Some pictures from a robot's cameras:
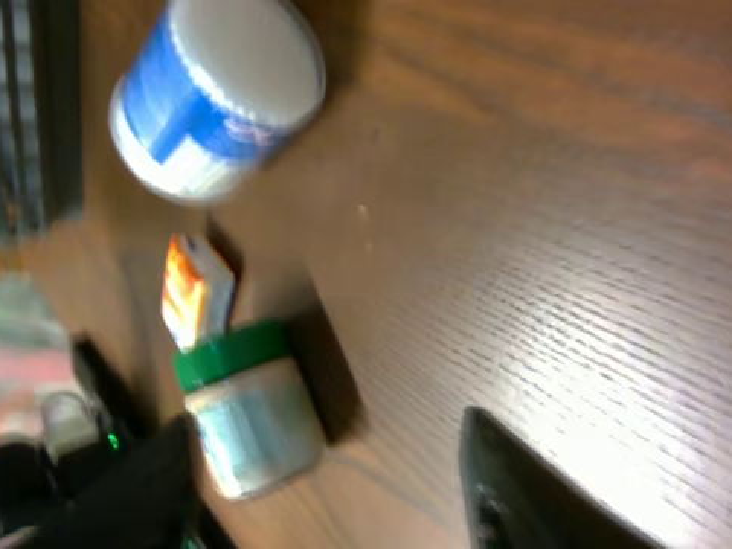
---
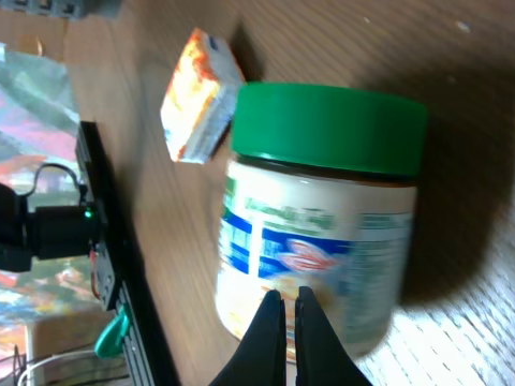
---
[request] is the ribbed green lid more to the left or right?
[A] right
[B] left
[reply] [A]
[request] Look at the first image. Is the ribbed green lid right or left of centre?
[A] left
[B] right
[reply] [A]
